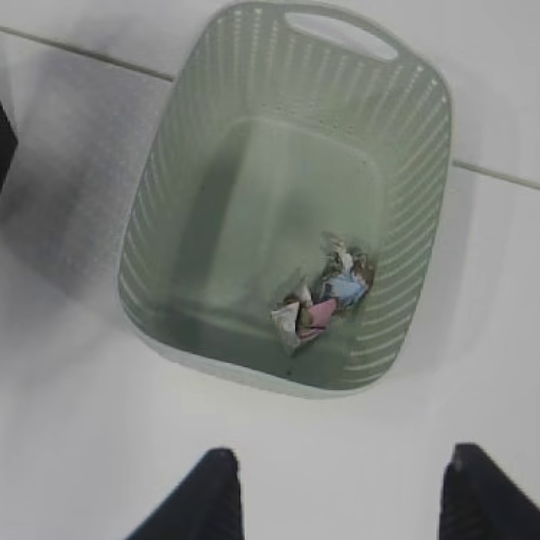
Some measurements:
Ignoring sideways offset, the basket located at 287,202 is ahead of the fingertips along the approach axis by 0.36 m.
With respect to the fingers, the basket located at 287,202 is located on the left.
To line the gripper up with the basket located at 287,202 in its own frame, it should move 0.03 m to the left and 0.05 m down.
